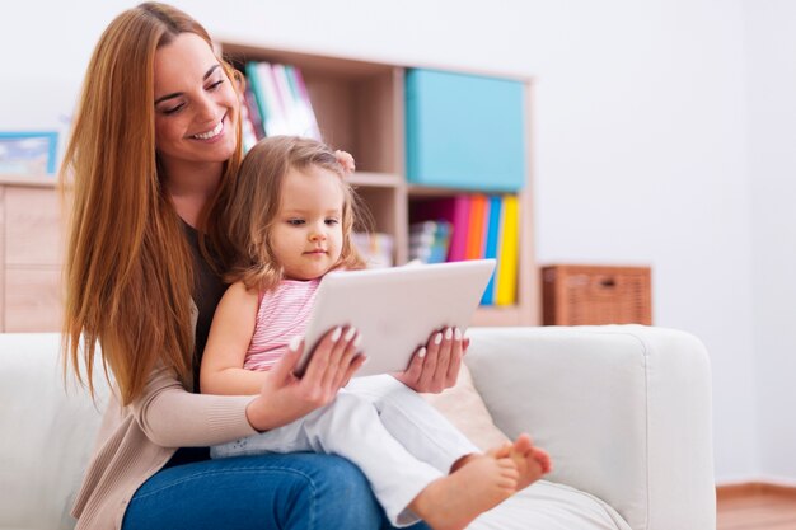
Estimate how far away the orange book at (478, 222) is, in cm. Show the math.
Edges: (480, 194), (474, 259)
Real size ~ 19.9 cm
Size in pixels = sqrt((480 - 474)**2 + (259 - 194)**2) = 65 px
Focal length ~ 970 px
Distance from the camera = focal length * real size / size in pixels = 970 * 19.9 / 65 = 297.0 cm
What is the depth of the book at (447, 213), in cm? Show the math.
Edges: (447, 196), (447, 260)
Real size ~ 19.4 cm
Size in pixels = 260 - 196 = 64 px
Distance from the camera = focal length * real size / size in pixels = 970 * 19.4 / 64 = 294.0 cm
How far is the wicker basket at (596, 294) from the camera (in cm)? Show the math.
Edges: (541, 294), (652, 294)
Real size ~ 35.5 cm
Size in pixels = 652 - 541 = 111 px
Distance from the camera = focal length * real size / size in pixels = 970 * 35.5 / 111 = 310.2 cm
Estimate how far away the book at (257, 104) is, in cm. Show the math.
Edges: (249, 62), (264, 136)
Real size ~ 20.7 cm
Size in pixels = sqrt((264 - 249)**2 + (136 - 62)**2) = 76 px
Distance from the camera = focal length * real size / size in pixels = 970 * 20.7 / 76 = 264.2 cm
